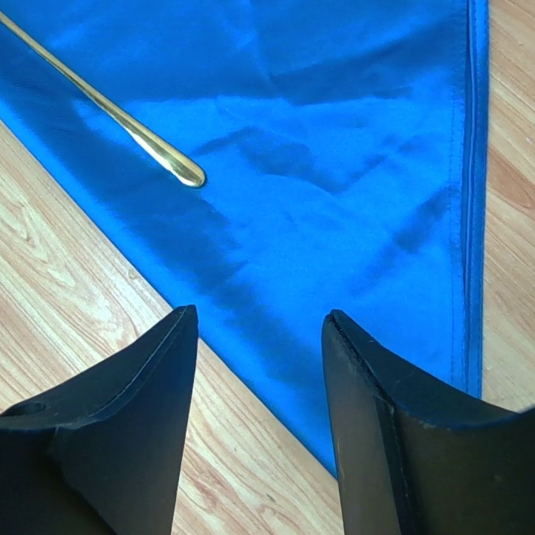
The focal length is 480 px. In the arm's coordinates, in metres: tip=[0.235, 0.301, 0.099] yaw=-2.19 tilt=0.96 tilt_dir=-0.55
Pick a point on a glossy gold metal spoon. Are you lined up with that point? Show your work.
Glossy gold metal spoon: at (180, 166)
Spot straight below the gripper: (277, 313)
Error right in the image ~ -0.048 m
Error up in the image ~ 0.074 m
Image right, in the arm's axes = (cos(yaw), sin(yaw)) = (cos(-2.19), sin(-2.19)) = (-0.580, -0.814)
Image up, in the arm's axes = (-sin(yaw), cos(yaw)) = (0.814, -0.580)
Move = error right * image right + error up * image up = -0.048 * (-0.580, -0.814) + 0.074 * (0.814, -0.580) = (0.088, -0.004) m
New position = tip + move = (0.235, 0.301) + (0.088, -0.004) = (0.323, 0.297) m
Distance to move = sqrt(0.088**2 + (-0.004)**2) = 0.088 m
Lined up (within 0.02 m)? 0.088 >= 0.02, so no
